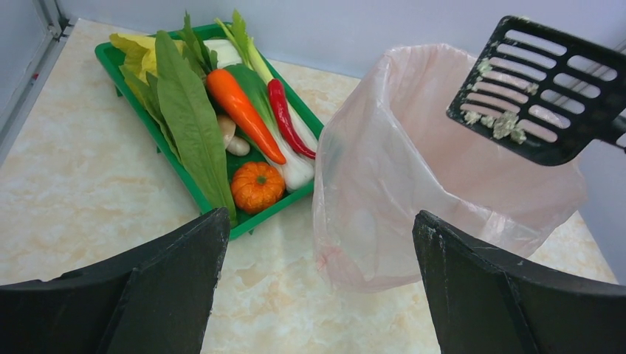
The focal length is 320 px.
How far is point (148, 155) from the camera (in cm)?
48.0
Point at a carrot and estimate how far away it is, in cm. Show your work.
Pixel: (222, 85)
Edges: (211, 72), (285, 162)
Size in the image = sqrt((285 - 211)**2 + (162 - 72)**2) = 117 px
Real size ~ 17.3 cm
Depth = focal length * real size / size in the image = 320 * 17.3 / 117 = 47.3 cm
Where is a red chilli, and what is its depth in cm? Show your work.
Pixel: (274, 86)
Edges: (269, 82), (303, 155)
Size in the image = sqrt((303 - 269)**2 + (155 - 82)**2) = 81 px
Real size ~ 13.0 cm
Depth = focal length * real size / size in the image = 320 * 13.0 / 81 = 51.4 cm
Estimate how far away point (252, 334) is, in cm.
40.1
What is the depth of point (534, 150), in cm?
28.9
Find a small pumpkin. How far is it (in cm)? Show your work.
Pixel: (257, 184)
Edges: (234, 200), (278, 171)
Size in the image = sqrt((278 - 234)**2 + (200 - 171)**2) = 53 px
Real size ~ 7.7 cm
Depth = focal length * real size / size in the image = 320 * 7.7 / 53 = 46.5 cm
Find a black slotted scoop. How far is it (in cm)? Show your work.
Pixel: (533, 62)
Edges: (526, 158), (570, 35)
Size in the image = sqrt((570 - 526)**2 + (158 - 35)**2) = 131 px
Real size ~ 10.4 cm
Depth = focal length * real size / size in the image = 320 * 10.4 / 131 = 25.4 cm
